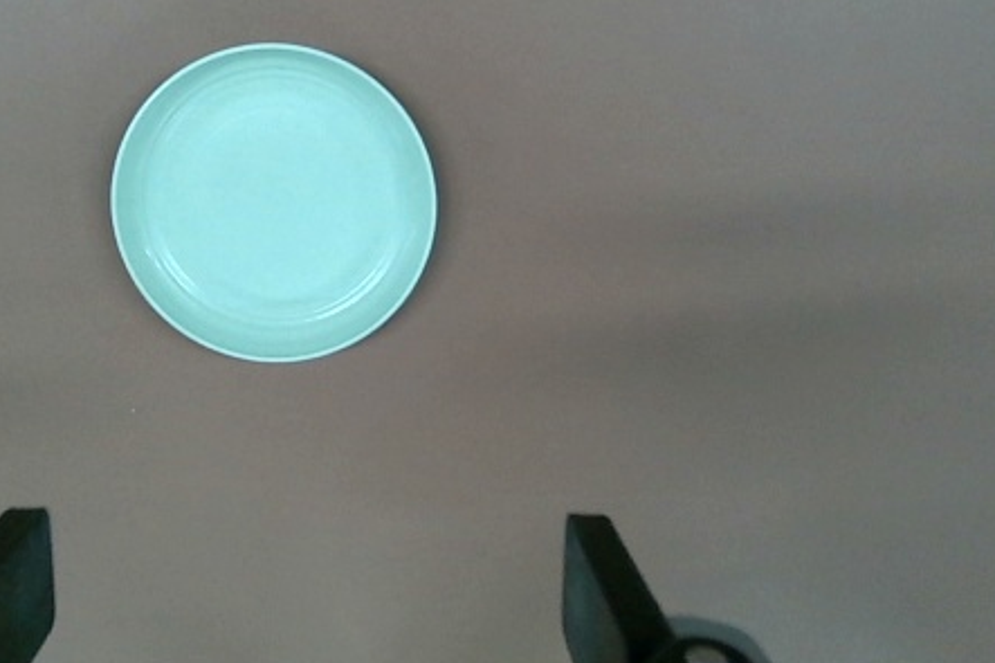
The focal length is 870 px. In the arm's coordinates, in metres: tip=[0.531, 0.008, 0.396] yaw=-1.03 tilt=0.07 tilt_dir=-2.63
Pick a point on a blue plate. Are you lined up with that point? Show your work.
Blue plate: pixel (270, 192)
Spot straight below the gripper: (352, 199)
Gap right in the image ~ -0.051 m
Gap up in the image ~ 0.004 m
Image right, in the arm's axes = (cos(yaw), sin(yaw)) = (cos(-1.03), sin(-1.03)) = (0.515, -0.857)
Image up, in the arm's axes = (-sin(yaw), cos(yaw)) = (0.857, 0.515)
Move = gap right * image right + gap up * image up = -0.051 * (0.515, -0.857) + 0.004 * (0.857, 0.515) = (-0.023, 0.046) m
Goal = tip + move = (0.531, 0.008) + (-0.023, 0.046) = (0.508, 0.054) m
Length of the move = sqrt((-0.023)**2 + 0.046**2) = 0.051 m
Lined up (within 0.02 m)? 0.051 >= 0.02, so no
